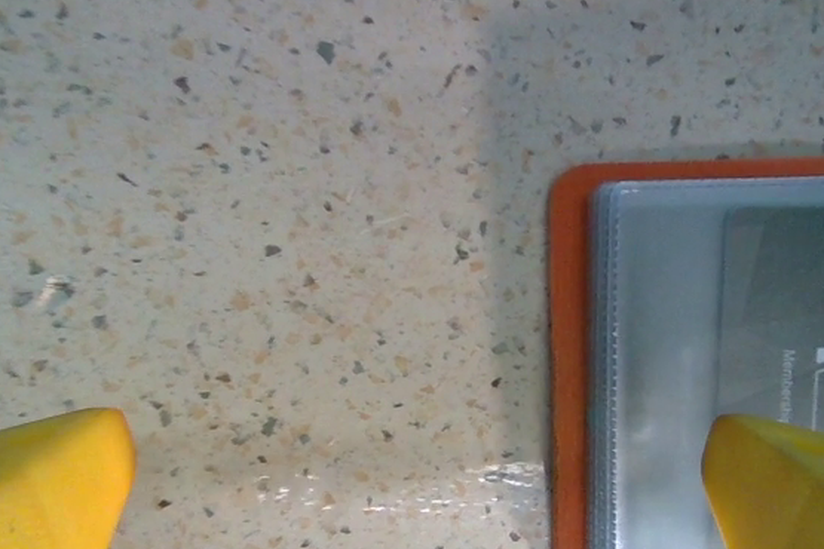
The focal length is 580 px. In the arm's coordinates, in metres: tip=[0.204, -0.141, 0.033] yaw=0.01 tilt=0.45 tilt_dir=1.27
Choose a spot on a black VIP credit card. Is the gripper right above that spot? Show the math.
Black VIP credit card: pixel (802, 293)
Where the gripper would land: (399, 396)
Offset right in the picture ≈ 0.078 m
Offset up in the picture ≈ 0.021 m
Picture right, in the arm's axes = (cos(yaw), sin(yaw)) = (cos(0.01), sin(0.01)) = (1.000, 0.010)
Picture up, in the arm's axes = (-sin(yaw), cos(yaw)) = (-0.010, 1.000)
Move = offset right · picture right + offset up · picture up = 0.078 · (1.000, 0.010) + 0.021 · (-0.010, 1.000) = (0.078, 0.022) m
Target = tip + move = (0.204, -0.141) + (0.078, 0.022) = (0.282, -0.119) m
Distance to move = √(0.078² + 0.022²) = 0.081 m
Lined up (within 0.02 m)? 0.081 ≥ 0.02, so no
